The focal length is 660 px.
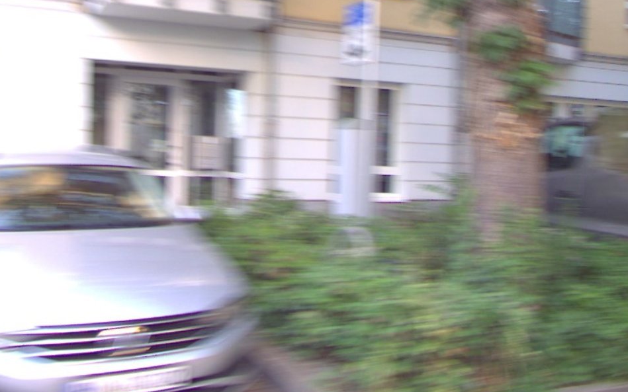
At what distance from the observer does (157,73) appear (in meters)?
10.8

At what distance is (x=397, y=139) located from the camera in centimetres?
1179

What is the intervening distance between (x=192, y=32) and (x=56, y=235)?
6.38m

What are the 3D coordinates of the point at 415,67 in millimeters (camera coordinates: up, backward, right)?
(2141, -11615, 1710)

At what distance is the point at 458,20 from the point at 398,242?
6.20 feet

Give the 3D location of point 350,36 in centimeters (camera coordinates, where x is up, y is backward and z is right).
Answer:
(192, -825, 43)

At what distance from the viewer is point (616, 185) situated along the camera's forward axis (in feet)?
24.8

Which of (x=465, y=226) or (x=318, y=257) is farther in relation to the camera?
(x=318, y=257)

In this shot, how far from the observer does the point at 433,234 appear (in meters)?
6.69

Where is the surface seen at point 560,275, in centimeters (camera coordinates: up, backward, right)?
(-67, -614, 214)

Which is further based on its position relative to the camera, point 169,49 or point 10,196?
point 169,49

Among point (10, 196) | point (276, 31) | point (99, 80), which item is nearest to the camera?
point (10, 196)

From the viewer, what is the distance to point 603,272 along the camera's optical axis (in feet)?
19.2

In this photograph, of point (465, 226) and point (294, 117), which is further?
point (294, 117)

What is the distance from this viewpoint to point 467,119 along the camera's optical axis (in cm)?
494

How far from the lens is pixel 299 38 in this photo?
10449 mm

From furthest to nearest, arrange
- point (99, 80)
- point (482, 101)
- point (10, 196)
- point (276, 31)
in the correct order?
point (99, 80) > point (276, 31) > point (10, 196) > point (482, 101)

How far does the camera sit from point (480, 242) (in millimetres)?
4815

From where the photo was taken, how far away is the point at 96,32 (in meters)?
8.93

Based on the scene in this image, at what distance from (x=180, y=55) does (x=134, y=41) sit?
0.72 m

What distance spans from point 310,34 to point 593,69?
251 inches

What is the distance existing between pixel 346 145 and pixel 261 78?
8.88 feet

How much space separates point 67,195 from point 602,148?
569cm
